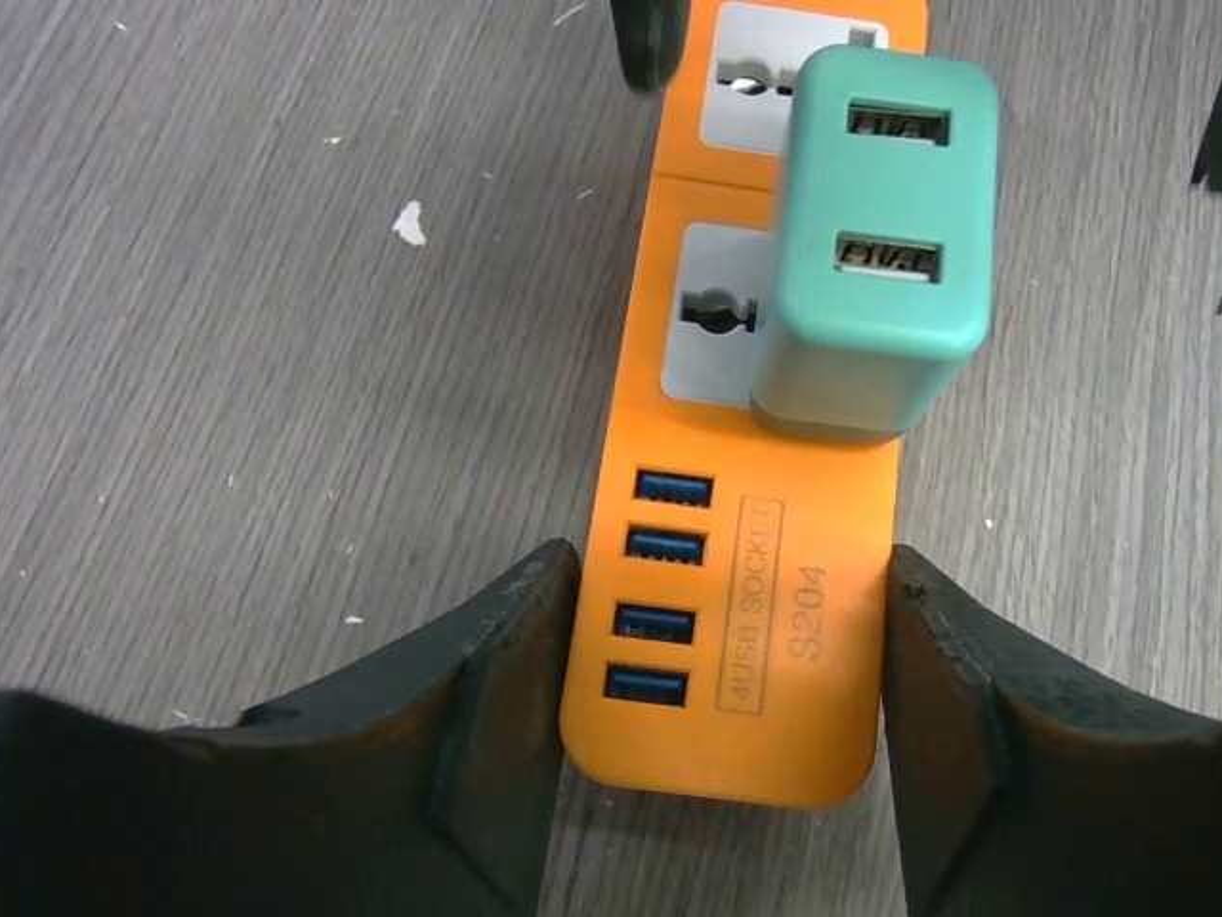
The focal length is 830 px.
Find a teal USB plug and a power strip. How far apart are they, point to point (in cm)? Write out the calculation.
Teal USB plug: at (875, 316), depth: about 9.3 cm
Power strip: at (728, 621), depth: about 12.3 cm
Offset in the image plane: about 4.3 cm
Depth offset = 12.3 - 9.3 = 3.0 cm
Distance = sqrt(offset in the image plane^2 + depth offset^2) = sqrt(4.3^2 + 3.0^2) = 5.2 cm
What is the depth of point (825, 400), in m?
0.111
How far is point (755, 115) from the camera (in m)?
0.139
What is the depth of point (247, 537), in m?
0.155
